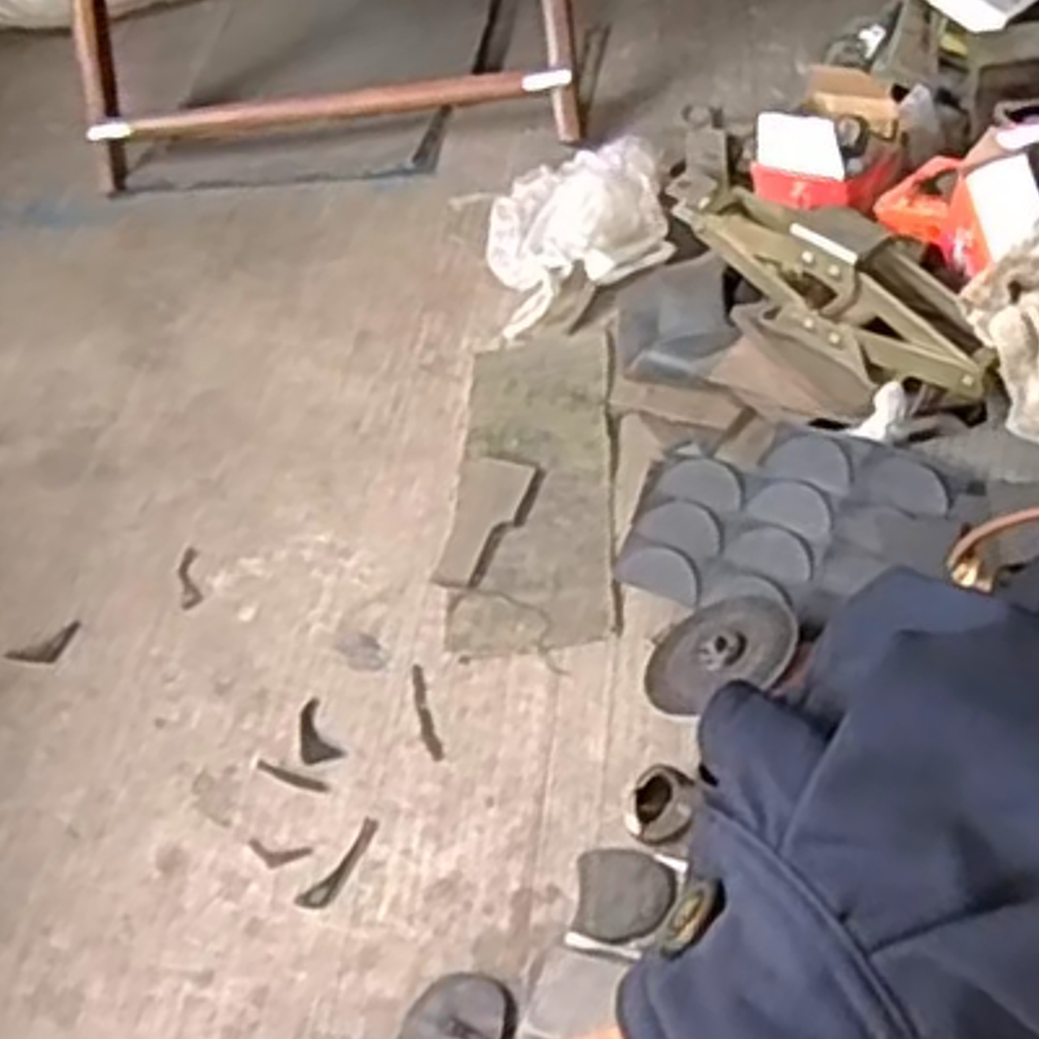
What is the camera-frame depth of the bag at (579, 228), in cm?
125.5
